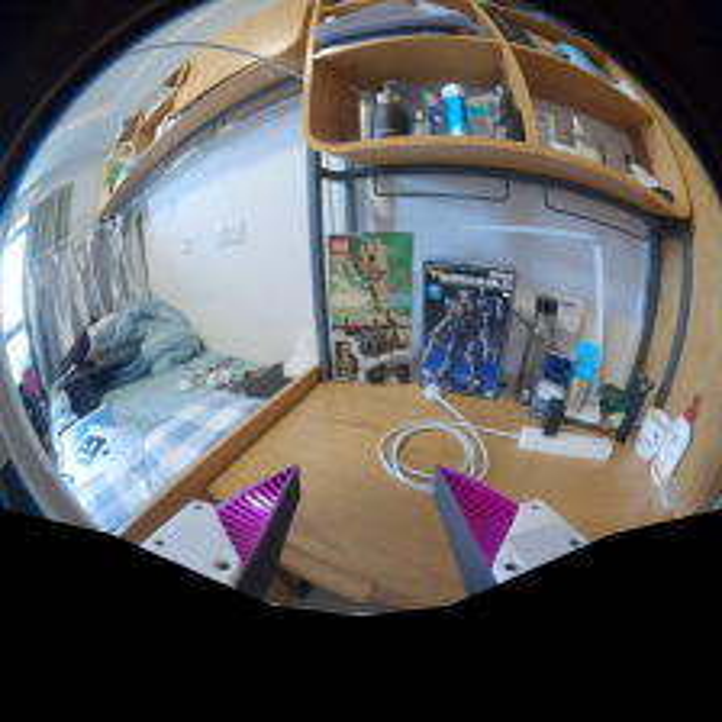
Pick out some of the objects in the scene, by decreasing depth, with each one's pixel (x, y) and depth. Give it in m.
1. blue blanket: [165, 340], 1.166 m
2. green LEGO box: [369, 275], 0.607 m
3. blue toy robot box: [468, 304], 0.534 m
4. white coiled cable: [388, 452], 0.484 m
5. white power strip: [565, 443], 0.413 m

